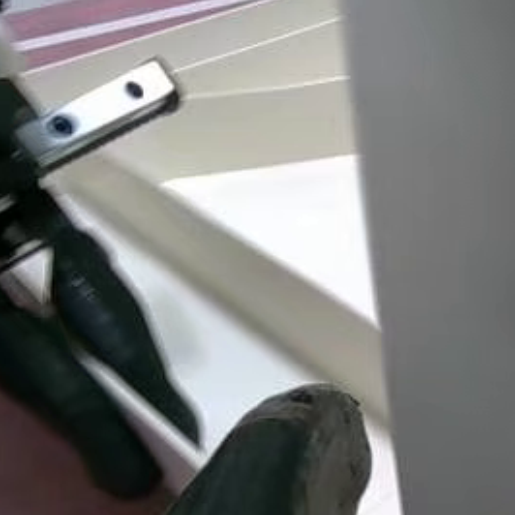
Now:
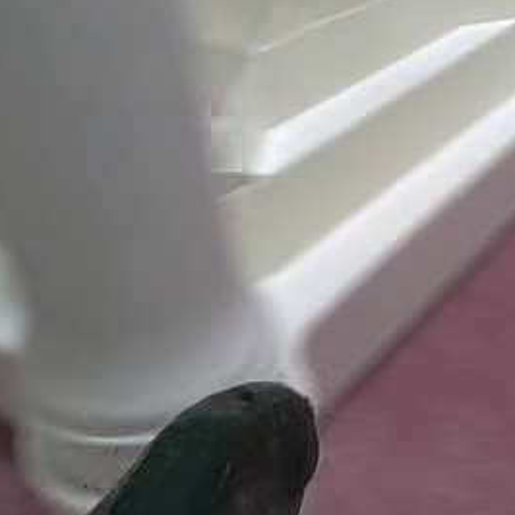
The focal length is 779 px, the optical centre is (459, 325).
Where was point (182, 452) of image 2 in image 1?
on the gripper
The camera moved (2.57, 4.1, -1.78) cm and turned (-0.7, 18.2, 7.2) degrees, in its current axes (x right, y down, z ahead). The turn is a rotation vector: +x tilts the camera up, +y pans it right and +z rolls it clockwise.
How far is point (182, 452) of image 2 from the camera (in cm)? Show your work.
Match in image 1: it moves with the camera, so can't triangulate
Depth ≈ 7.3 cm
